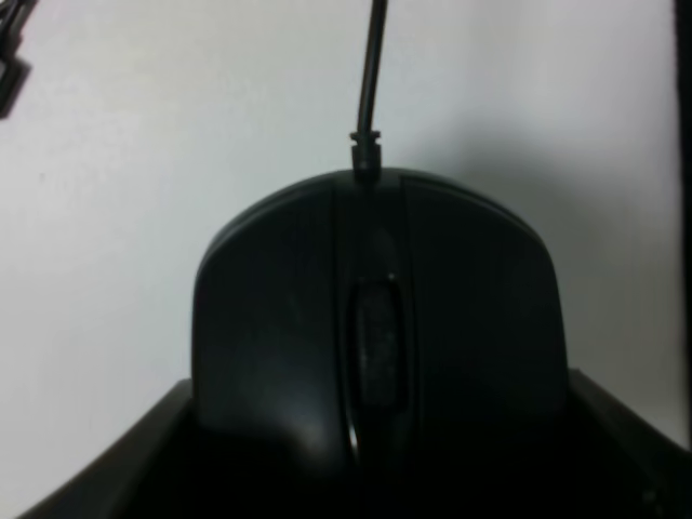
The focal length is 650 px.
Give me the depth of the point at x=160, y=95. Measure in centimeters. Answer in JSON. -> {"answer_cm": 17.6}
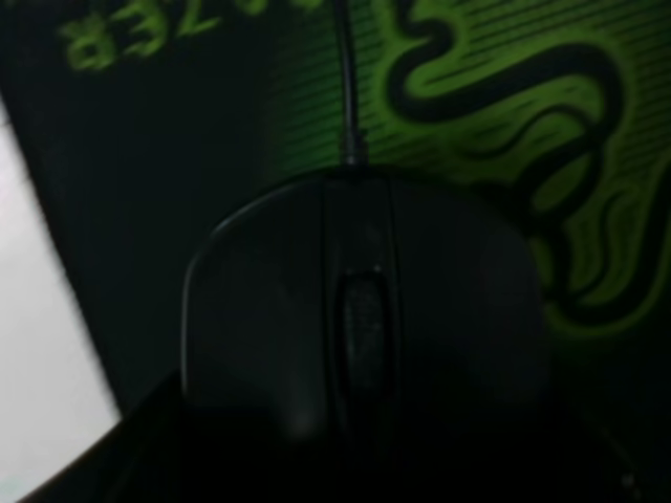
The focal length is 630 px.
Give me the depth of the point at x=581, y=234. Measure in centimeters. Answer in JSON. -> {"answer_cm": 19.4}
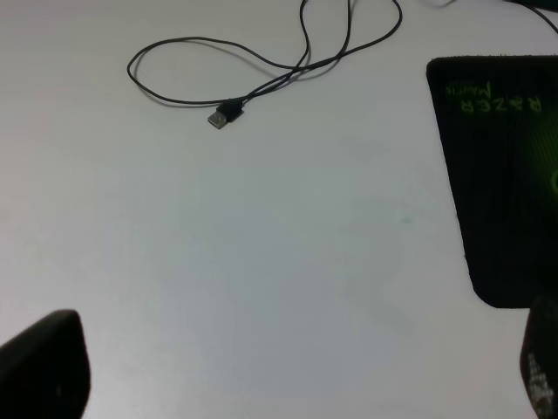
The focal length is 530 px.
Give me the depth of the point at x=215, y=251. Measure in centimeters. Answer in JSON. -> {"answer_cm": 39.1}
